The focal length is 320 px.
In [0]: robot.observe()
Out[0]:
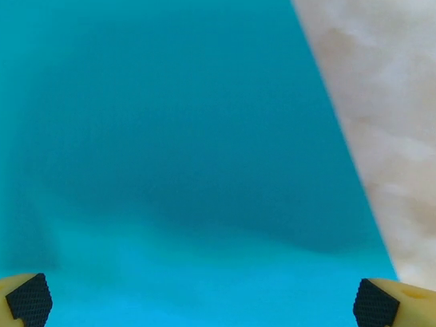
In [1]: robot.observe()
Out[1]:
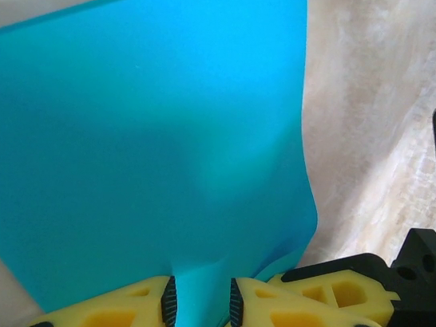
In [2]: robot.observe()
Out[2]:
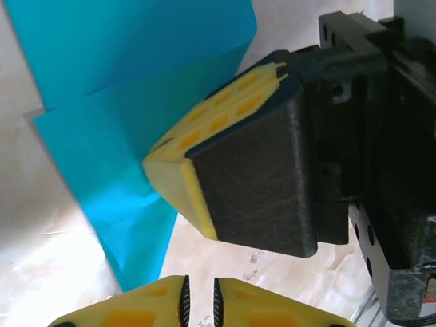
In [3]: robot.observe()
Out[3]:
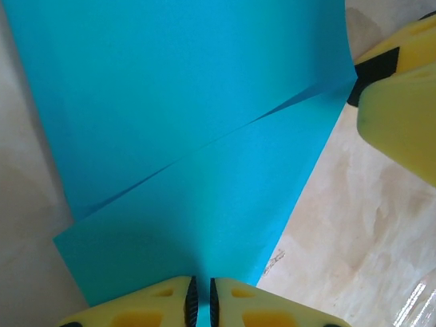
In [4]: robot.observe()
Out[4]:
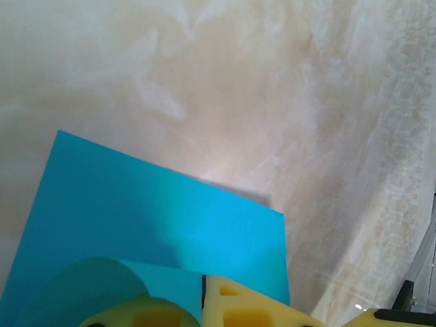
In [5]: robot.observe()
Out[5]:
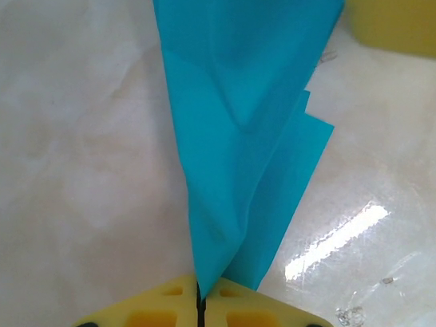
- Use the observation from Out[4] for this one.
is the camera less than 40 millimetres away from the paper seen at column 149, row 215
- no
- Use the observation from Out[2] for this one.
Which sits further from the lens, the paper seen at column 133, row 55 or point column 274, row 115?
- the paper seen at column 133, row 55
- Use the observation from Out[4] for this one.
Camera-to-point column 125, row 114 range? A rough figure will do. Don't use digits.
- eighty-two millimetres
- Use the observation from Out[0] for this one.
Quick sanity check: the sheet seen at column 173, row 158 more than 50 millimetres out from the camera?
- yes
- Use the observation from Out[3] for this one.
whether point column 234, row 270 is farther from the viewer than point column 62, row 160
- yes
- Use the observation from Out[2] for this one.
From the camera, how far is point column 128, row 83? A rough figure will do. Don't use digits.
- one hundred twenty-three millimetres
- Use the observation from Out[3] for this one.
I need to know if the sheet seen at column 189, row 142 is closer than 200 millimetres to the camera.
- yes
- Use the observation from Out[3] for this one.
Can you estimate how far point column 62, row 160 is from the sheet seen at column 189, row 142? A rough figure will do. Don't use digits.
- thirty-one millimetres
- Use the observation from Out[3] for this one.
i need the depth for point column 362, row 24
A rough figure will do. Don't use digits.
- one hundred sixteen millimetres
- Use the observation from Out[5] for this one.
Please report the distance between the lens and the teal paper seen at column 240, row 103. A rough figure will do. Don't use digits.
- ninety-one millimetres
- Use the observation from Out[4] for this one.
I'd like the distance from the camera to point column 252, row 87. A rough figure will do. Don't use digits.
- one hundred twenty-one millimetres
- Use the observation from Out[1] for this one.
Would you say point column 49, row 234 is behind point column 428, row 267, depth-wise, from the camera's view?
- no
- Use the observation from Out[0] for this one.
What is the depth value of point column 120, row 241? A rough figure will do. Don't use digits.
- one hundred two millimetres
